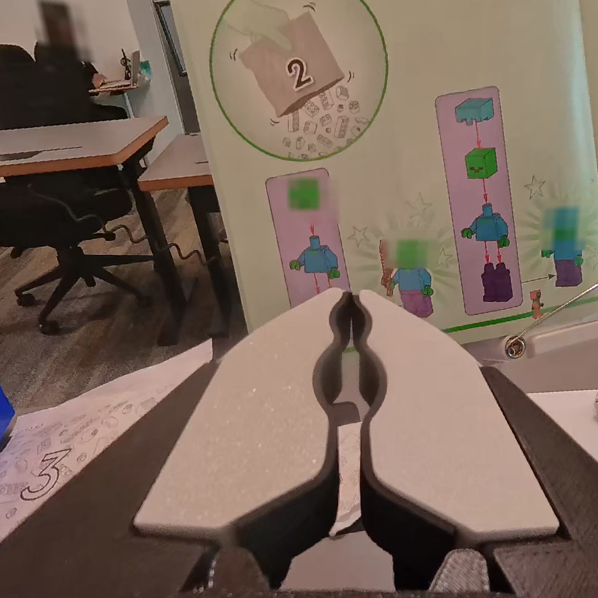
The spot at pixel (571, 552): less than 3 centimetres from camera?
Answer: no
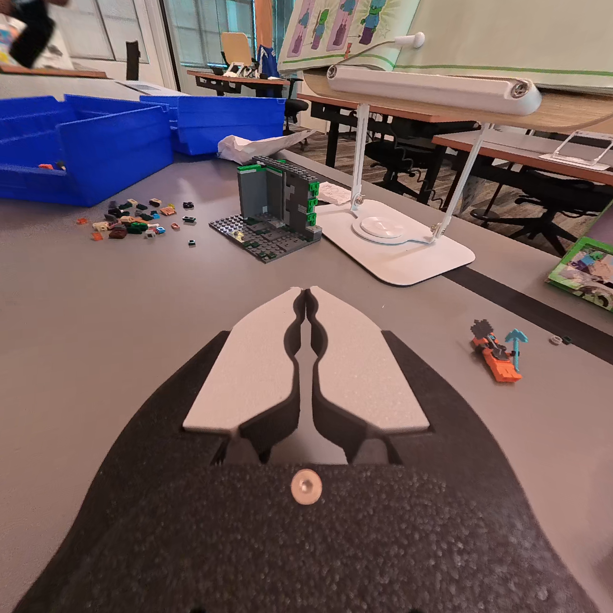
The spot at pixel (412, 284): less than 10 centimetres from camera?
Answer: no
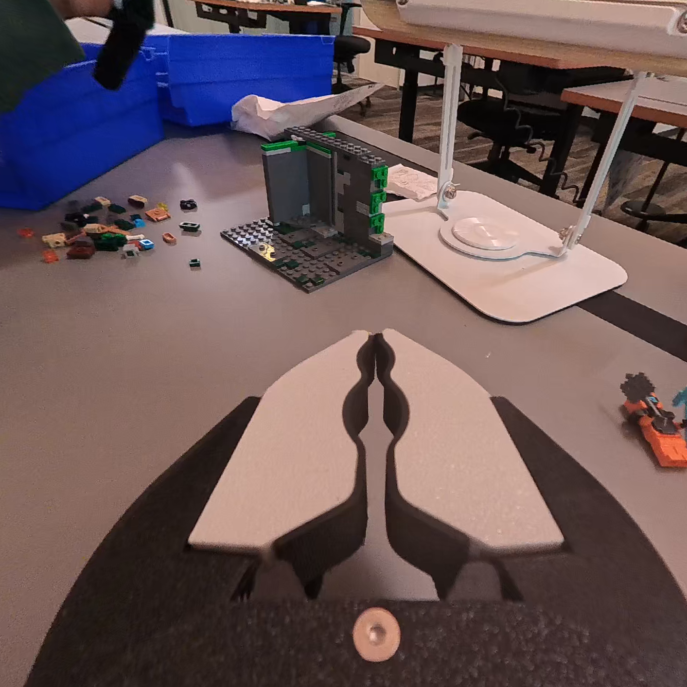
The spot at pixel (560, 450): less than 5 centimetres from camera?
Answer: no
